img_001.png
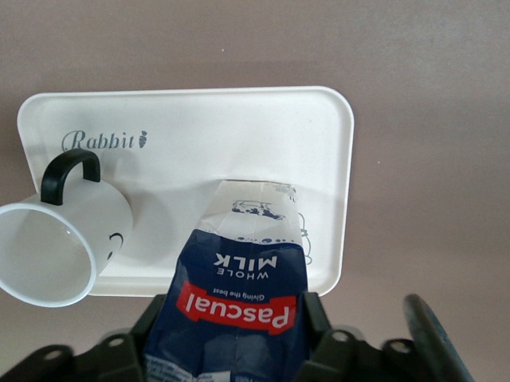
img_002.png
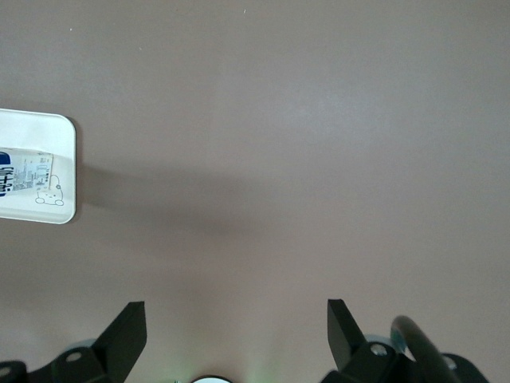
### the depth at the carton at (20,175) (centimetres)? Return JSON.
{"result_cm": 53.7}

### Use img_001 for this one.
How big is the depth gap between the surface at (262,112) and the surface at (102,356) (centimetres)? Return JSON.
{"result_cm": 17.4}

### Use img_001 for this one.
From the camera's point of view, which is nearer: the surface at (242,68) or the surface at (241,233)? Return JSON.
{"result": "surface at (241,233)"}

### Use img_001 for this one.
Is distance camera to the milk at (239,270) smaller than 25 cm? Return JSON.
{"result": true}

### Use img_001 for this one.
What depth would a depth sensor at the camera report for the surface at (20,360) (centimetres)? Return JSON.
{"result_cm": 41.8}

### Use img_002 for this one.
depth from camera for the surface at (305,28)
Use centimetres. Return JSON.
{"result_cm": 55.1}

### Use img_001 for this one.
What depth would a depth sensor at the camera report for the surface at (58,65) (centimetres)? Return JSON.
{"result_cm": 27.5}

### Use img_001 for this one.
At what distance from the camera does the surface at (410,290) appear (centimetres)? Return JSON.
{"result_cm": 34.1}

